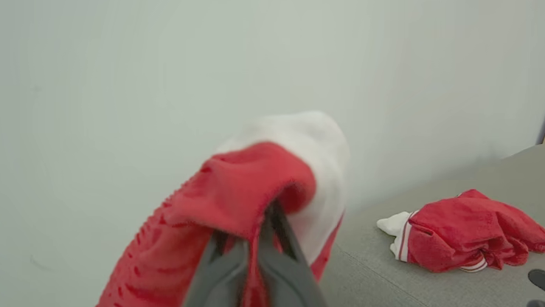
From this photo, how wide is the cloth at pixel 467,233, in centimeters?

roughly 11.4 centimeters

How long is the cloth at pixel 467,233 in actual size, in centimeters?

roughly 21.3 centimeters

